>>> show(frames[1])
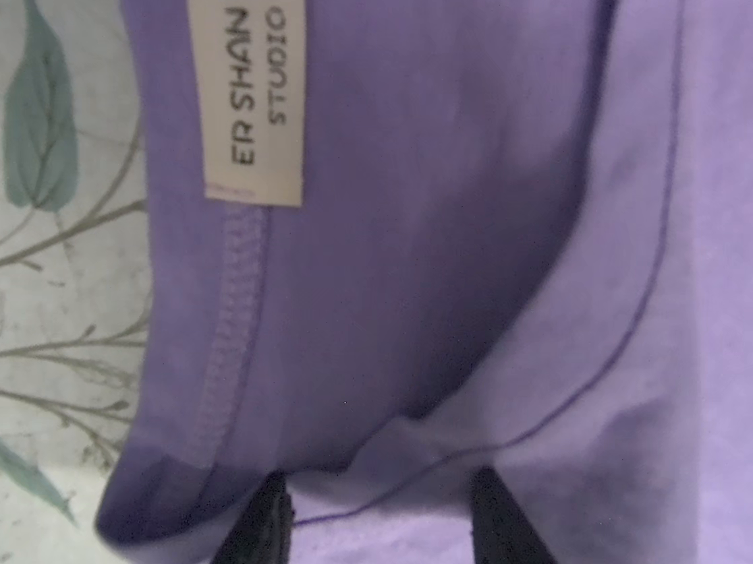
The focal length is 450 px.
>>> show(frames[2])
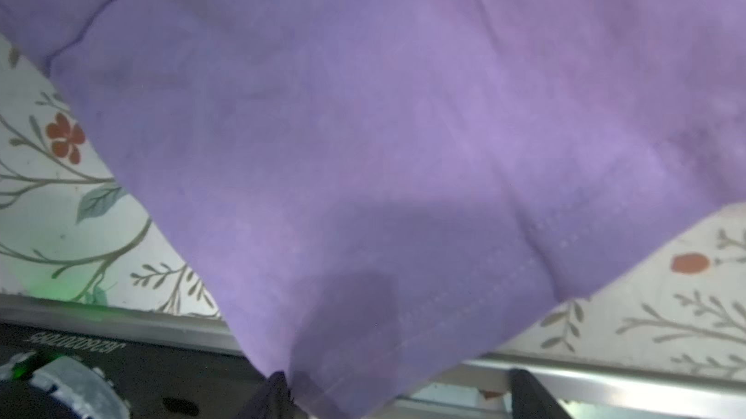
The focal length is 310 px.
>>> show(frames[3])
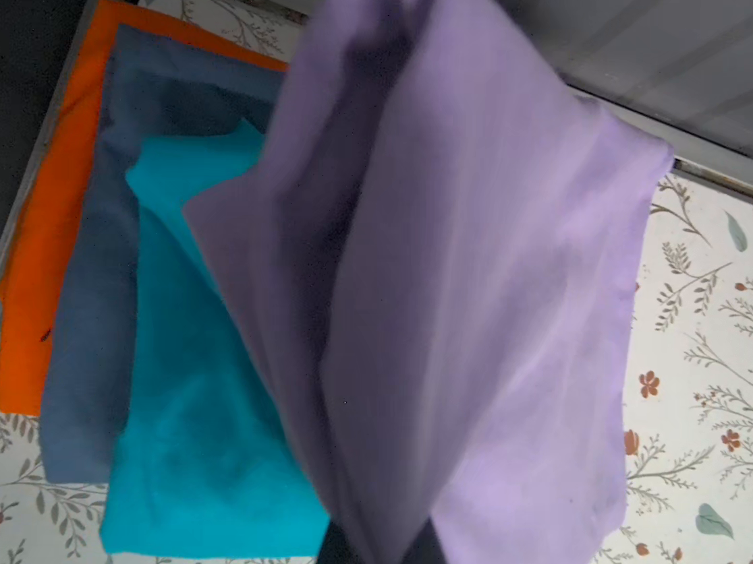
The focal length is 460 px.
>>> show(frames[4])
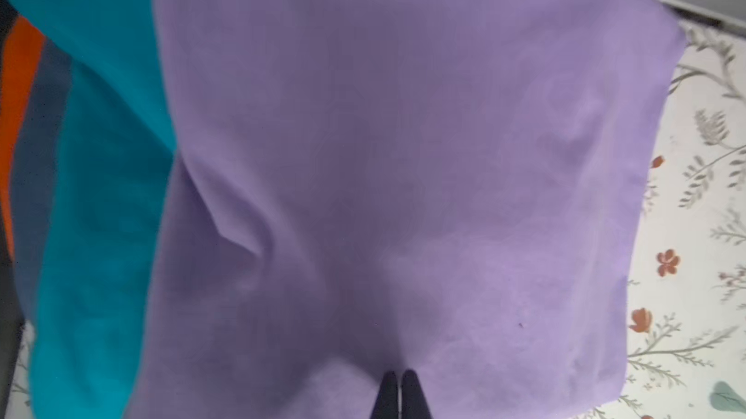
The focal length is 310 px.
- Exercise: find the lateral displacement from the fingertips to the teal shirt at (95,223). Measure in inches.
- 4.3 inches left
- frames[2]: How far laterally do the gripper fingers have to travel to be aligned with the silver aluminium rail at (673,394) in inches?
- 3.1 inches right
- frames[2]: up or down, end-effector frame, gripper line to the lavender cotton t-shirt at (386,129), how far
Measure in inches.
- 2.7 inches up
